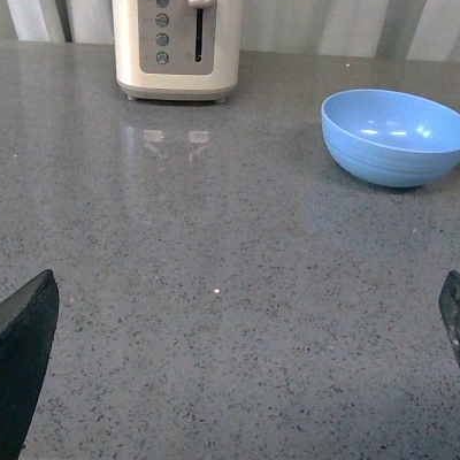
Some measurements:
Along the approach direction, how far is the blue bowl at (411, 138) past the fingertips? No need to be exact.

35 cm

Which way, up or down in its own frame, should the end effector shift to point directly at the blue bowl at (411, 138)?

down

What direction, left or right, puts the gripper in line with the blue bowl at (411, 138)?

right

